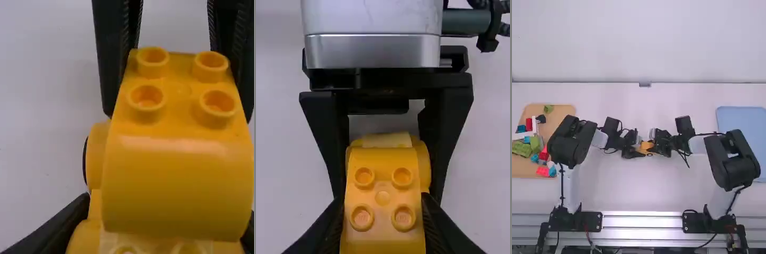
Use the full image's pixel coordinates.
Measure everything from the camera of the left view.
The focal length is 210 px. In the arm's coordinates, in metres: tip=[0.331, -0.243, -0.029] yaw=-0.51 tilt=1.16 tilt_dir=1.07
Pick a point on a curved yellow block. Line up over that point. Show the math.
Curved yellow block: pixel (176, 185)
Going straight down, the gripper lands at: (155, 204)
Error right in the image: about 0.005 m
Error up in the image: about -0.015 m (measured in the arm's xy plane; from this camera angle, the point appears above the landing spot)
Image right, in the arm's axes = (cos(yaw), sin(yaw)) = (cos(-0.51), sin(-0.51)) = (0.873, -0.488)
Image up, in the arm's axes = (-sin(yaw), cos(yaw)) = (0.488, 0.873)
Move = error right * image right + error up * image up = 0.005 * (0.873, -0.488) + (-0.015) * (0.488, 0.873) = (-0.003, -0.016) m
Goal = tip + move = (0.331, -0.243) + (-0.003, -0.016) = (0.328, -0.259) m
Length of the move = sqrt((-0.003)^2 + (-0.016)^2) = 0.016 m
Lined up to begin with (within 0.02 m)? 0.016 < 0.02, so yes
